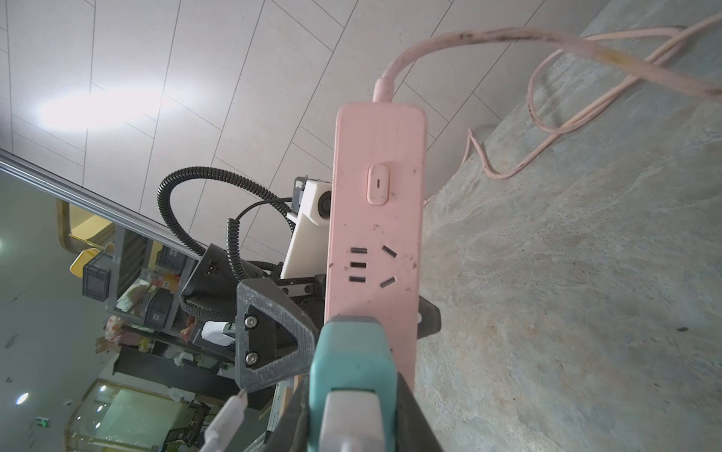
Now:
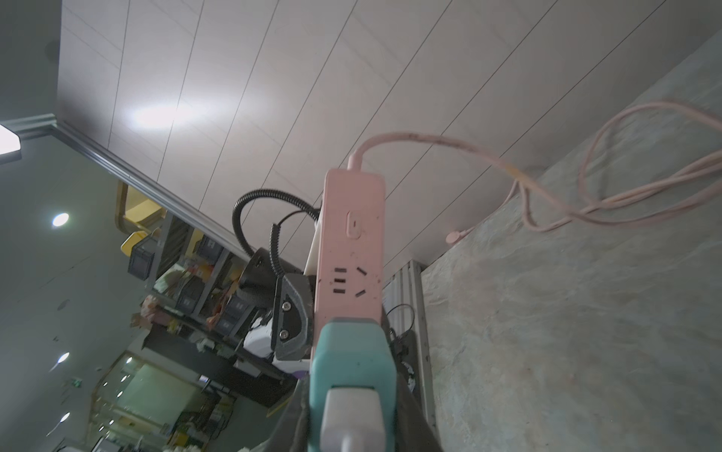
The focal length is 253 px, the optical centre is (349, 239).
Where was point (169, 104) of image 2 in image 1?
[79, 93]
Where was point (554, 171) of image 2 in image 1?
[503, 126]
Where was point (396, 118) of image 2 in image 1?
[342, 87]
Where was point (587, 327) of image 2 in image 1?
[543, 274]
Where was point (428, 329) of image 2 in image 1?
hidden
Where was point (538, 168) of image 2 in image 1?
[490, 128]
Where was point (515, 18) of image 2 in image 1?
out of view
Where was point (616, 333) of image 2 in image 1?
[570, 275]
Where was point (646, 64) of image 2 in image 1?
[581, 9]
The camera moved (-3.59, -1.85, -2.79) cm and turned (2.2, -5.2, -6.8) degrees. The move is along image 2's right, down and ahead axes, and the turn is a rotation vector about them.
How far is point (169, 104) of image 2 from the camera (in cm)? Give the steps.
In image 1: (79, 93)
Lens distortion: small, but non-square pixels can throw off triangulation
Estimated depth ≈ 59.1 cm
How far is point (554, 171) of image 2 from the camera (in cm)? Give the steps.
In image 1: (503, 126)
Lens distortion: small, but non-square pixels can throw off triangulation
Estimated depth ≈ 43.4 cm
